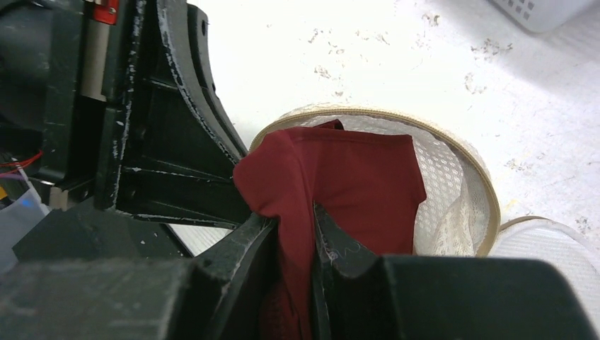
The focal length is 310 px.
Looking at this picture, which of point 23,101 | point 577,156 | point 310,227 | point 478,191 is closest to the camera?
point 310,227

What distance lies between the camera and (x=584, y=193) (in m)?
0.245

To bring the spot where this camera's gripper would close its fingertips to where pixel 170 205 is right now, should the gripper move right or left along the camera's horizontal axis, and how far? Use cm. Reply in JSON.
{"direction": "left", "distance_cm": 6.0}

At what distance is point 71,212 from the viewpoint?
328 mm

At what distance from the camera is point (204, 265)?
0.072 meters

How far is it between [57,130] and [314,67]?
268 mm

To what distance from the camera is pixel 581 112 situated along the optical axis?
26.8 cm

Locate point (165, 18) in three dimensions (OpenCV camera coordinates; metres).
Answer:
(-0.051, -0.058, 0.117)

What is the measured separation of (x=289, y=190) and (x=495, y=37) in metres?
0.324

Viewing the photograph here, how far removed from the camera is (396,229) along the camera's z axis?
17.2 centimetres

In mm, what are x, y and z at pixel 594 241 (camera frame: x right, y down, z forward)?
(227, 55, 232)

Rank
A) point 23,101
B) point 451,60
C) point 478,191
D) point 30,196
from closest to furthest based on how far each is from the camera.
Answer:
point 23,101
point 478,191
point 451,60
point 30,196

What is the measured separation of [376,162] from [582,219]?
20.2 centimetres

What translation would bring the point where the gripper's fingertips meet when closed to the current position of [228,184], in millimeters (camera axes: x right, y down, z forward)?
(-31, -11, 1)

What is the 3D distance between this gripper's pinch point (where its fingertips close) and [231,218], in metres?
0.033

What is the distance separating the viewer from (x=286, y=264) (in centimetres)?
9.4

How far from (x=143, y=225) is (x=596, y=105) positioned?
436 millimetres

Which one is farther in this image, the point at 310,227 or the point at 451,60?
the point at 451,60

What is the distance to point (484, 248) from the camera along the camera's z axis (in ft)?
0.629

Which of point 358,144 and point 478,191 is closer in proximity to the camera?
point 358,144

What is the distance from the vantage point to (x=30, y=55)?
119mm

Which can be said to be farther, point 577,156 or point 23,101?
point 577,156

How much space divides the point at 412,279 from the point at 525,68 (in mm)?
350

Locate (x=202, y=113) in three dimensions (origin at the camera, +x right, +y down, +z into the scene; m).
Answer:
(-0.042, -0.024, 0.134)

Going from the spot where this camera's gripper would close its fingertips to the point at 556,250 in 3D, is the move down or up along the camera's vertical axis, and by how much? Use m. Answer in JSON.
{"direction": "down", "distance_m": 0.044}

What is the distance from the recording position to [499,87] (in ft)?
0.953
